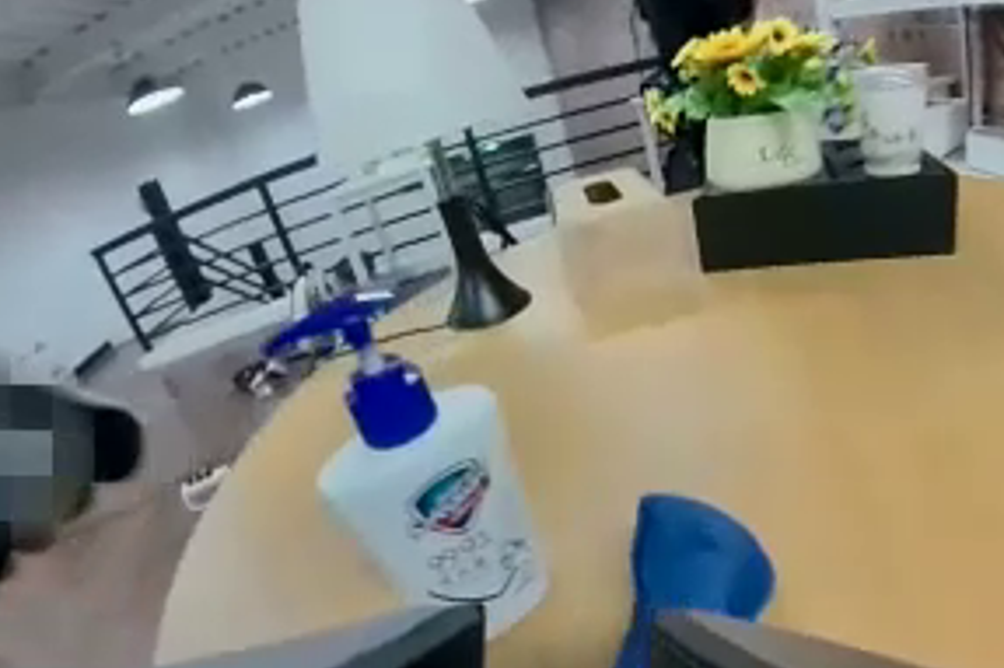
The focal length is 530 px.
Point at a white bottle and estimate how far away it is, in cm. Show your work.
Location: (421, 484)
Endpoints: (326, 499), (504, 437)
Span in the image = sqrt((504 - 326)^2 + (499 - 437)^2) = 188 px
Real span: about 7.0 cm
Depth = focal length * real span / span in the image = 530 * 7.0 / 188 = 19.7 cm
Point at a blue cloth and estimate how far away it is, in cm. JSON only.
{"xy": [694, 561], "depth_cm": 20.9}
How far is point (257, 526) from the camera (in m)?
0.340
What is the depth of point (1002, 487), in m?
0.218
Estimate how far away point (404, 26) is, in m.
0.384
